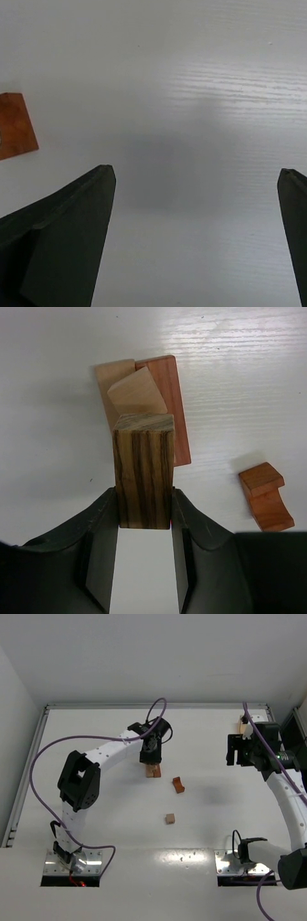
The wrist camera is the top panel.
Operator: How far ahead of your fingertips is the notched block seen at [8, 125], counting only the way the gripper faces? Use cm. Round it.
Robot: 15
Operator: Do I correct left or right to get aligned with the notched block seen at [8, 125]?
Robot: left
